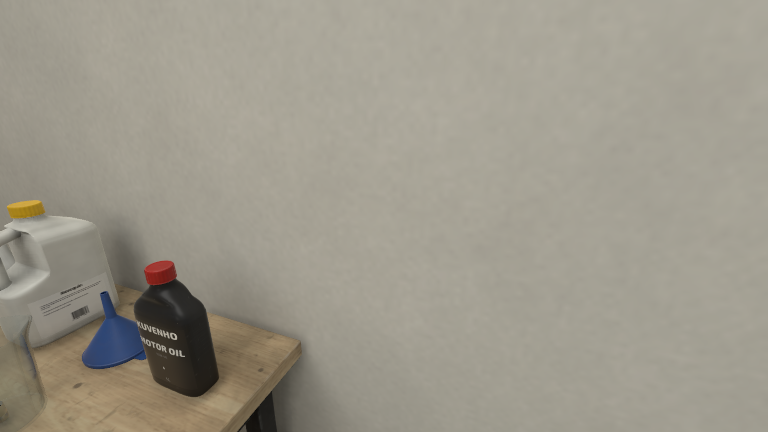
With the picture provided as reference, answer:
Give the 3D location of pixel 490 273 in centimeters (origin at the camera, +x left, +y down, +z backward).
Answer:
(-15.8, 8.6, -48.4)

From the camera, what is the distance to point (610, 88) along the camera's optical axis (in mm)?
365

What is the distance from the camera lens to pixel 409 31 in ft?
1.378

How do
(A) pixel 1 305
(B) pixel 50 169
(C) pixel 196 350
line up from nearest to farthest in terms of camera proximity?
(C) pixel 196 350
(A) pixel 1 305
(B) pixel 50 169

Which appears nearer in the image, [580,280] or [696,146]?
[696,146]

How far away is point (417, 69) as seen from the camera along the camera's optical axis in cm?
43.1

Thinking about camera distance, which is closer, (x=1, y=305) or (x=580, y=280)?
(x=580, y=280)

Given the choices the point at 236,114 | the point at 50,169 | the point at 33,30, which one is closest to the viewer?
the point at 236,114

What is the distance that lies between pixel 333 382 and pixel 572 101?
25.90 inches

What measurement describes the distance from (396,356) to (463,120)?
0.429 metres

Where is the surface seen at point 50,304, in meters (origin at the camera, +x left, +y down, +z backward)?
(0.654, 0.174, -0.638)

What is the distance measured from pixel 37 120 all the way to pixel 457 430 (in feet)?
3.772

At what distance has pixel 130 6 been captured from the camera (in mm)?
566

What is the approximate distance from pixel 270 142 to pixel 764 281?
2.231 ft

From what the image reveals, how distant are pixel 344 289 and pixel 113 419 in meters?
0.401

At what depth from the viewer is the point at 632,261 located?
1.349 feet

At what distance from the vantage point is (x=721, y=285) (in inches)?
15.18

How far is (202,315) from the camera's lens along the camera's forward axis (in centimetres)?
51.7

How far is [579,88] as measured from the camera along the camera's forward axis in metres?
0.375

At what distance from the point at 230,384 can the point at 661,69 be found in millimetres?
753

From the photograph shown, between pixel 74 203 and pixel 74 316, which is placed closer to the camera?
pixel 74 316

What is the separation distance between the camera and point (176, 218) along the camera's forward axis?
2.292 ft

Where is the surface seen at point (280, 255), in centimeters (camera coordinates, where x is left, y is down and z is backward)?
(19.9, 7.6, -62.4)
